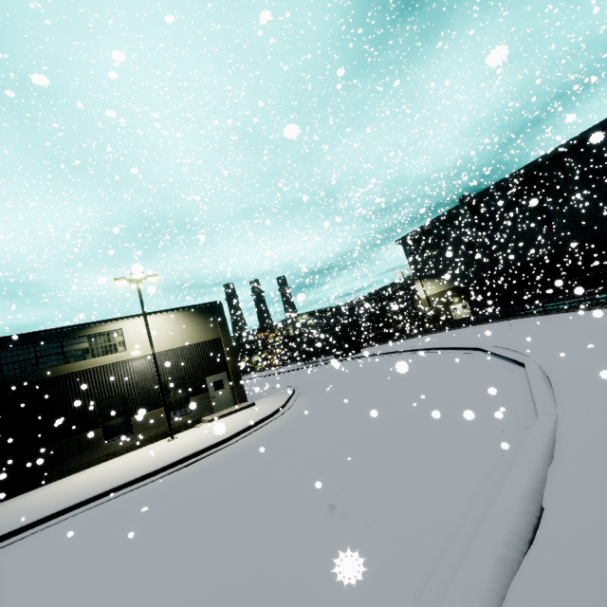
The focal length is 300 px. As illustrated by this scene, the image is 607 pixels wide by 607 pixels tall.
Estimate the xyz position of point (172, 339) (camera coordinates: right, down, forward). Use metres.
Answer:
(-8.93, 2.42, 20.64)

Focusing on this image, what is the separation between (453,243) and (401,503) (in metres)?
46.8

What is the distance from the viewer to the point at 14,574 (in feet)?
22.2

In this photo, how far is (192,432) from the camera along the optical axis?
1742cm

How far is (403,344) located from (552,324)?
1557 cm

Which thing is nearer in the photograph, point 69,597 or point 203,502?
point 69,597

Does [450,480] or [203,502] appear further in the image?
[203,502]

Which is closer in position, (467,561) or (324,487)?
(467,561)

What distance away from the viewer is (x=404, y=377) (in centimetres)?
1594

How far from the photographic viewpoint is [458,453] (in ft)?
20.9

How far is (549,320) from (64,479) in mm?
29918

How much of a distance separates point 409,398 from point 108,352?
17.6 meters

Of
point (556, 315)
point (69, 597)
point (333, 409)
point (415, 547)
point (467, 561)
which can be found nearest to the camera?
point (467, 561)

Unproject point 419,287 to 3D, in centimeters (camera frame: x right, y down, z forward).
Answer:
(1940, -261, 5069)

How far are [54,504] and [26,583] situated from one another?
17.8ft

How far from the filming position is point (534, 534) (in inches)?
136

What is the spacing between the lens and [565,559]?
306 cm

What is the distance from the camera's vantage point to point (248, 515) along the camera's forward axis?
638 cm

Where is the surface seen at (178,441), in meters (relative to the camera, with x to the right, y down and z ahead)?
(-6.47, 7.16, 15.74)

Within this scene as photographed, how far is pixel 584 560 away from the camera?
298cm

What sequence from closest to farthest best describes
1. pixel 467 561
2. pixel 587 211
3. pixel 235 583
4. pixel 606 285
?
1. pixel 467 561
2. pixel 235 583
3. pixel 606 285
4. pixel 587 211

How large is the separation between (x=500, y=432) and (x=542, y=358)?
5677 millimetres

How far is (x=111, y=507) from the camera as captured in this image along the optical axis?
9289mm
